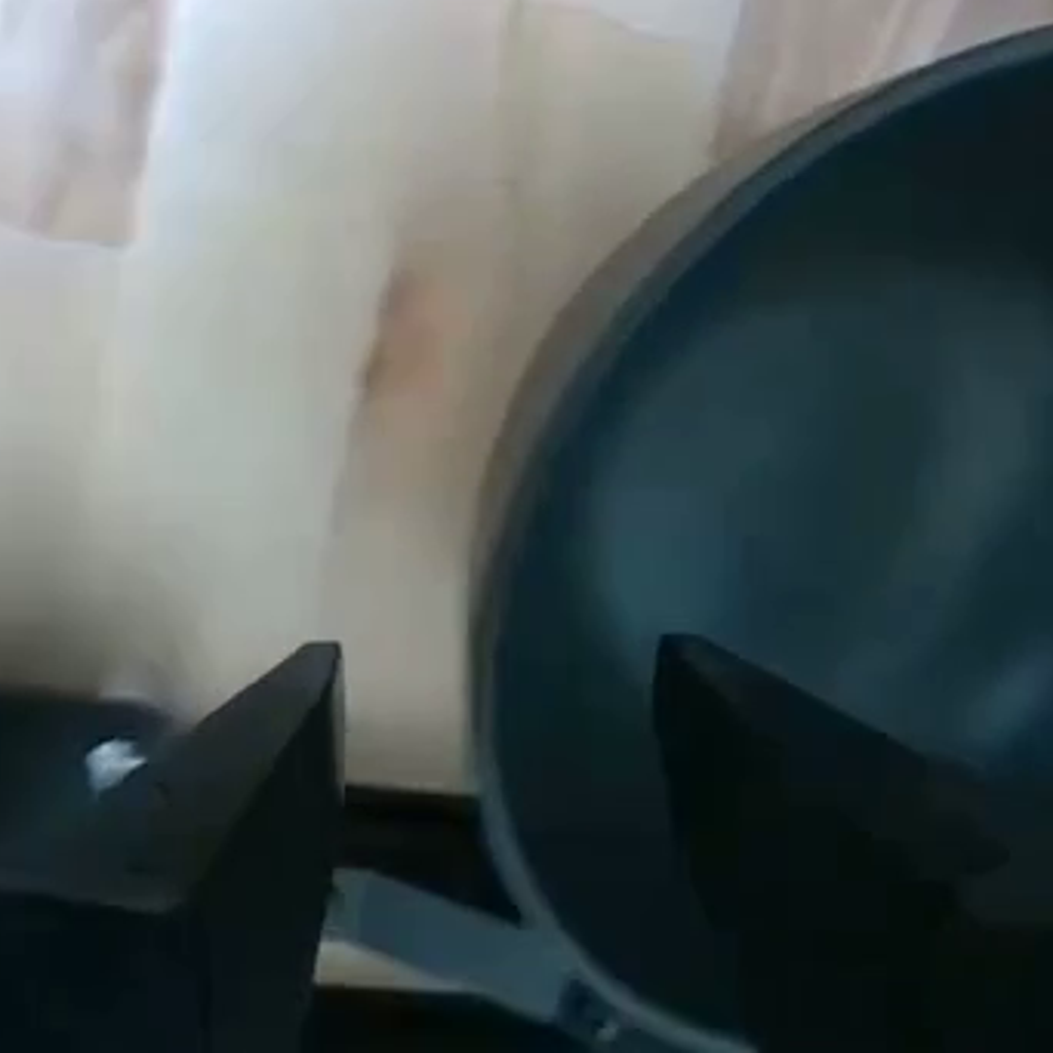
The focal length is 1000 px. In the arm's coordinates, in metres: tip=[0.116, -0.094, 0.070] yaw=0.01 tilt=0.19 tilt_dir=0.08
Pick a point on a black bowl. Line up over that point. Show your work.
Black bowl: pixel (949, 472)
Going straight down, the gripper lands at: (371, 461)
Gap right in the image ≈ 0.114 m
Gap up in the image ≈ -0.005 m
Image right, in the arm's axes = (cos(yaw), sin(yaw)) = (cos(0.01), sin(0.01)) = (1.000, 0.010)
Image up, in the arm's axes = (-sin(yaw), cos(yaw)) = (-0.010, 1.000)
Move = gap right × image right + gap up × image up = 0.114 × (1.000, 0.010) + (-0.005) × (-0.010, 1.000) = (0.114, -0.004) m
Target = tip + move = (0.116, -0.094) + (0.114, -0.004) = (0.230, -0.098) m
Distance to move = √(0.114² + (-0.004)²) = 0.114 m
Lined up before moving (within 0.02 m)? 0.114 ≥ 0.02, so no
